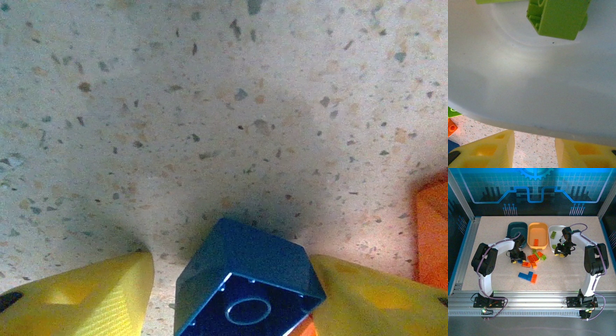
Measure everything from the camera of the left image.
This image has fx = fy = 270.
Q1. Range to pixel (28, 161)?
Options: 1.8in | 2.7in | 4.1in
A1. 2.7in

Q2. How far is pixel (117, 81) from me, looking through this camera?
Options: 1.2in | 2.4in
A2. 2.4in

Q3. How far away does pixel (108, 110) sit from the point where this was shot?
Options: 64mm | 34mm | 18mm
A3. 64mm

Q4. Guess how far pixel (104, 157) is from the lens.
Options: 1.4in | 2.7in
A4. 2.7in

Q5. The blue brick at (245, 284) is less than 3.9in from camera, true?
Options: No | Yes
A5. Yes

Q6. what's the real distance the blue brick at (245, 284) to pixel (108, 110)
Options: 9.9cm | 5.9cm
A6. 5.9cm

